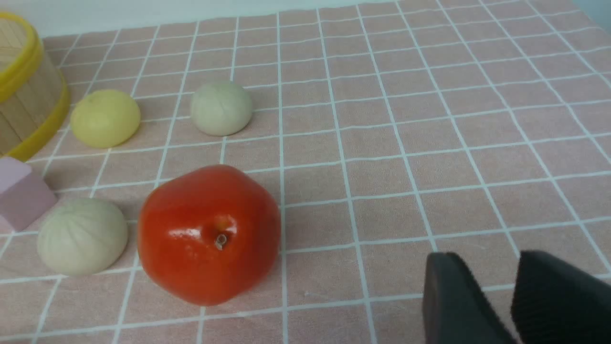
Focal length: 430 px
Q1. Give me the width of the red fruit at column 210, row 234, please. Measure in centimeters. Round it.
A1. 8 cm

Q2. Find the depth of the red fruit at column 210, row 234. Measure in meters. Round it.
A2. 0.21 m

